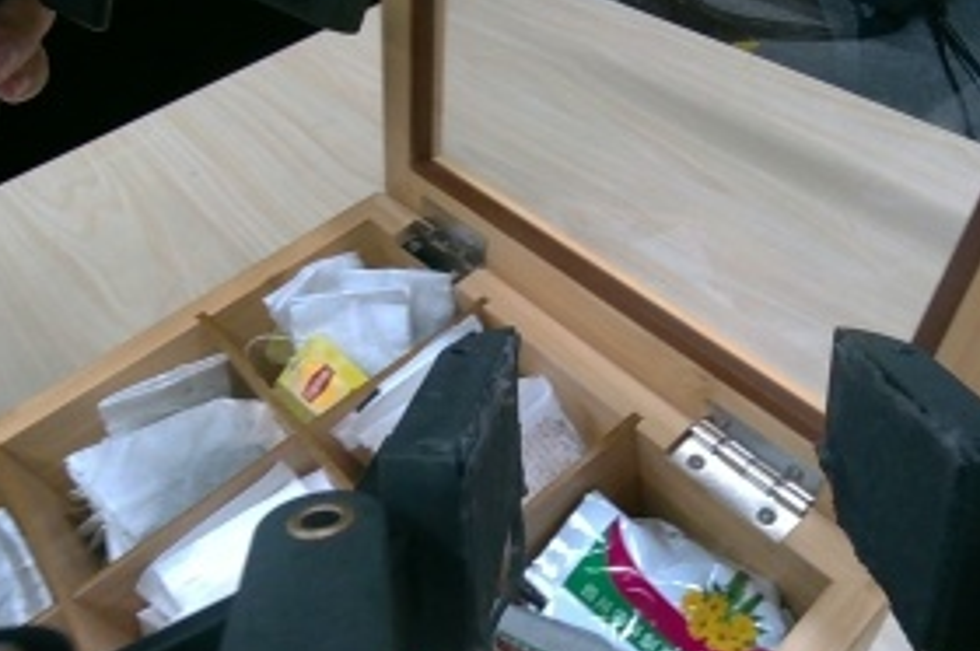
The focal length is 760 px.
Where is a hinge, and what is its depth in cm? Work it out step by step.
Position in the image: (761, 488)
Edges: (690, 430), (802, 514)
Span in pixels = sqrt((802 - 690)^2 + (514 - 430)^2) = 140 px
Actual span: about 3.7 cm
Depth = focal length * actual span / span in pixels = 760 * 3.7 / 140 = 20.1 cm
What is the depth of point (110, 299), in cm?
37.9
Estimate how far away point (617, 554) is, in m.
0.201
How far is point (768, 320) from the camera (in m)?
0.196
